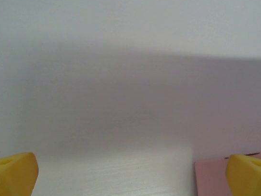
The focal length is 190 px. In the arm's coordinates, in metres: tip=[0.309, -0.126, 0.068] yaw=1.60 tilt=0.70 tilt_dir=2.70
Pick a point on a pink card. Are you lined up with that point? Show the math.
Pink card: pixel (213, 185)
Where the gripper would land, going straight down: (109, 148)
Error right in the image ≈ 0.091 m
Error up in the image ≈ -0.035 m
Image right, in the arm's axes = (cos(yaw), sin(yaw)) = (cos(1.60), sin(1.60)) = (-0.029, 1.000)
Image up, in the arm's axes = (-sin(yaw), cos(yaw)) = (-1.000, -0.029)
Move = error right · image right + error up · image up = 0.091 · (-0.029, 1.000) + (-0.035) · (-1.000, -0.029) = (0.032, 0.092) m
New position = tip + move = (0.309, -0.126) + (0.032, 0.092) = (0.341, -0.034) m
Length of the move = √(0.032² + 0.092²) = 0.097 m
Lined up (within 0.02 m)? 0.097 ≥ 0.02, so no
